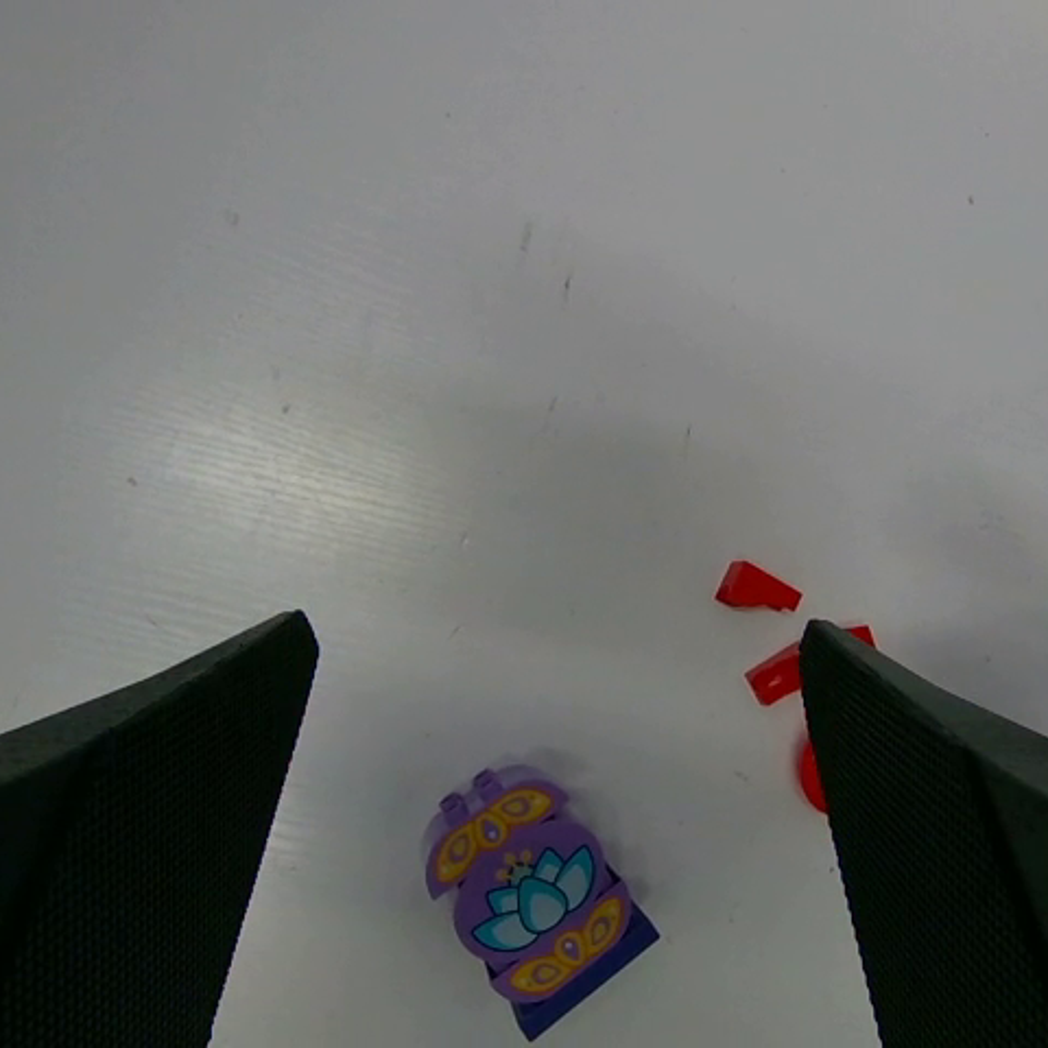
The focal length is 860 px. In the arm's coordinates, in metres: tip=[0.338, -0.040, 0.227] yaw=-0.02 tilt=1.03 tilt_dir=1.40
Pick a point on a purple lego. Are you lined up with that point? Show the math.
Purple lego: at (553, 922)
Where the gripper would land if it went straight down: (447, 637)
Offset right in the image ~ 0.042 m
Offset up in the image ~ -0.109 m
Image right, in the arm's axes = (cos(yaw), sin(yaw)) = (cos(-0.02), sin(-0.02)) = (1.000, -0.020)
Image up, in the arm's axes = (-sin(yaw), cos(yaw)) = (0.020, 1.000)
Move = offset right * image right + offset up * image up = 0.042 * (1.000, -0.020) + (-0.109) * (0.020, 1.000) = (0.040, -0.110) m
New position = tip + move = (0.338, -0.040) + (0.040, -0.110) = (0.378, -0.150) m
Length of the move = sqrt(0.040**2 + (-0.110)**2) = 0.117 m
Lined up (within 0.02 m)? 0.117 >= 0.02, so no
